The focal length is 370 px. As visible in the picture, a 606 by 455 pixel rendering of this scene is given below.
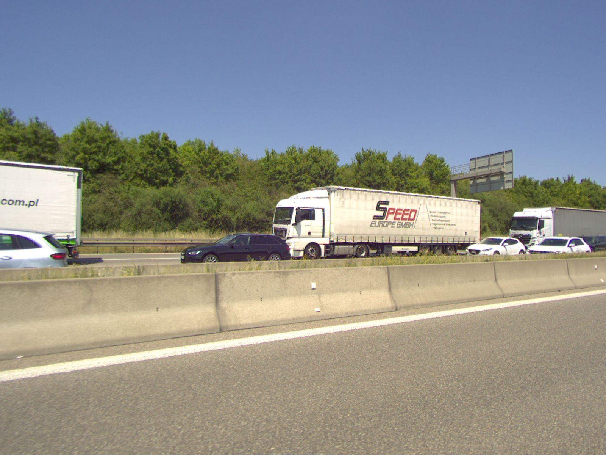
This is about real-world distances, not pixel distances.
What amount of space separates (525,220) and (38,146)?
150 ft

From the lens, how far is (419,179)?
186 feet

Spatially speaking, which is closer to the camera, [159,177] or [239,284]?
[239,284]

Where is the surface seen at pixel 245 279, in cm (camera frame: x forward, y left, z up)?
(581, 89, -79)

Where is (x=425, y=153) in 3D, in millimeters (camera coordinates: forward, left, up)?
(65052, -21205, 12250)

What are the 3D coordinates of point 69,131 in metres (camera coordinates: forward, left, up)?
(37.23, 23.55, 9.32)

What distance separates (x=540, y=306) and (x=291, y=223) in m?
13.9

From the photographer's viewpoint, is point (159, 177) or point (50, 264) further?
point (159, 177)

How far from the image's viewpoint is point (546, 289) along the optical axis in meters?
9.85

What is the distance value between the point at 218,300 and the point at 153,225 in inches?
1207

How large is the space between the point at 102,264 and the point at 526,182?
8112 cm

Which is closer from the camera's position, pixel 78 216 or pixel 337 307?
pixel 337 307

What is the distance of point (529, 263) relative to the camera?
1017 cm

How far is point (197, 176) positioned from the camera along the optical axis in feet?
137

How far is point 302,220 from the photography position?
20621 mm

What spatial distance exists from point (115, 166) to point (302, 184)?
2153 cm

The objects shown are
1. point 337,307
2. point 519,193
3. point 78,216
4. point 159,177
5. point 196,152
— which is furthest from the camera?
point 519,193

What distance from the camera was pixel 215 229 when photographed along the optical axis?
35949 millimetres

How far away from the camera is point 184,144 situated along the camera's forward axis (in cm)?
4705

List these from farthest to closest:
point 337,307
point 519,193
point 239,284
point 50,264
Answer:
point 519,193 > point 50,264 > point 337,307 > point 239,284

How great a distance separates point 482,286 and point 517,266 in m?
1.72

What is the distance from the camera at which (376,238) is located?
23.5 meters

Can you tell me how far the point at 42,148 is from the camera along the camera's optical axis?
3430 centimetres
